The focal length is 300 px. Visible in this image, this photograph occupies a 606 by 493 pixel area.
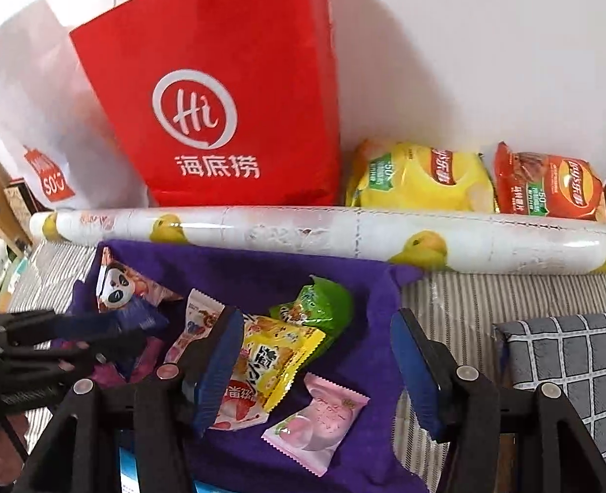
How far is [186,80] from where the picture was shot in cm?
20.4

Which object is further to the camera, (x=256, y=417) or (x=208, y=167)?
(x=208, y=167)

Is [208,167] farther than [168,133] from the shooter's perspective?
Yes

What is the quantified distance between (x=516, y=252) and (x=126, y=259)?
0.41m

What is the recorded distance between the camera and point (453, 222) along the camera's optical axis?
24.0cm

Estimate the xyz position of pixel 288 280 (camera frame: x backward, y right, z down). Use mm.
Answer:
(-280, -14, 32)

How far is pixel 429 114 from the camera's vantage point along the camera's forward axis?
0.32 metres

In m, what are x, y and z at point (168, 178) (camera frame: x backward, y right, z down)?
(-0.312, -0.152, -0.075)

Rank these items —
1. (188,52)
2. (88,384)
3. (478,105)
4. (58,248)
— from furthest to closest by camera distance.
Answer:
1. (58,248)
2. (478,105)
3. (188,52)
4. (88,384)

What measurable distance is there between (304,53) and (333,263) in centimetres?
17.5

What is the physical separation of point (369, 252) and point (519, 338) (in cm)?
15.3

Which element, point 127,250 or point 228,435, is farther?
point 127,250

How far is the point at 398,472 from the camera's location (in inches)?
6.23

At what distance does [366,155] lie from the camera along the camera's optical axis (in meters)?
0.32

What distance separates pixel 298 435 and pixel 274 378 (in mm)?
48

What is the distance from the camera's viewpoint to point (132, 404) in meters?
0.07

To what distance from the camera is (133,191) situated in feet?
1.15

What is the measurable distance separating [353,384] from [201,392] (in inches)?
7.00

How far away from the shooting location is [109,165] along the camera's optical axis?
0.31m

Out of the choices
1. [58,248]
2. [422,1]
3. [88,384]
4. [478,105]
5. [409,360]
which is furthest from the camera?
[58,248]

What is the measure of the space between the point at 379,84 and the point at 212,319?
0.30 meters

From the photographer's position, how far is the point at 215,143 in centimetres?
25.6

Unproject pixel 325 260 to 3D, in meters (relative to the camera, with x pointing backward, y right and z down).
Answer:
(-0.268, 0.020, 0.012)
